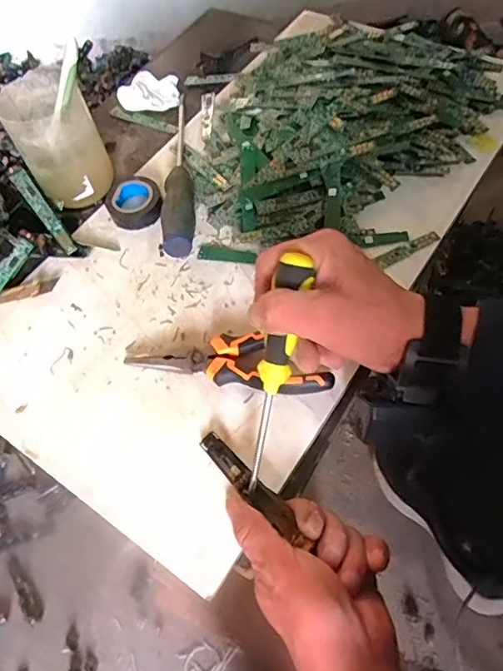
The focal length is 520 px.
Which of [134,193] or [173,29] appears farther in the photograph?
[173,29]

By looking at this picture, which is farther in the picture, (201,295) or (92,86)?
(92,86)

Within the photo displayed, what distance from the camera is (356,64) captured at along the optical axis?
1.616ft

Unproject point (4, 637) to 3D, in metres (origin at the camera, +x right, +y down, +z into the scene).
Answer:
(-0.338, 0.413, 0.710)

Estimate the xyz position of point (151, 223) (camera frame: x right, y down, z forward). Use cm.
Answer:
(-9.3, -10.4, 48.0)

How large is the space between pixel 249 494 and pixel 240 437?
45mm

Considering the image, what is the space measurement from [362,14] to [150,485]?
3.444 ft

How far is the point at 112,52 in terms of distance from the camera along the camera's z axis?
1167 mm

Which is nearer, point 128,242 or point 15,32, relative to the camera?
point 128,242

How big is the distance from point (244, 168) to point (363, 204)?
0.375 feet

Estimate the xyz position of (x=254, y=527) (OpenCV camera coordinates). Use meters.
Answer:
(0.002, 0.117, 0.316)

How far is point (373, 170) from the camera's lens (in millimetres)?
454

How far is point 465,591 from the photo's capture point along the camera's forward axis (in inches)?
26.67

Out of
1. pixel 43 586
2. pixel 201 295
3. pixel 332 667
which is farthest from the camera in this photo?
pixel 43 586

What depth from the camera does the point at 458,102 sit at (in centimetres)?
49.8

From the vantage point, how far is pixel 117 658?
2.267 ft

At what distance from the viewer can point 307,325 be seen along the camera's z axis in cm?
28.6

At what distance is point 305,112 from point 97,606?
0.690 m

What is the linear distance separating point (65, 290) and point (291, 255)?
236mm

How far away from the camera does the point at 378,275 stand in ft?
1.014

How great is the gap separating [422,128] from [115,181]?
301mm

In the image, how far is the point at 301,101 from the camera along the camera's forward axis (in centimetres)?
48.4

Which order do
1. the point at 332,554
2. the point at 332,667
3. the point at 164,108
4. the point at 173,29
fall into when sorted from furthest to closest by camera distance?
the point at 173,29, the point at 164,108, the point at 332,554, the point at 332,667
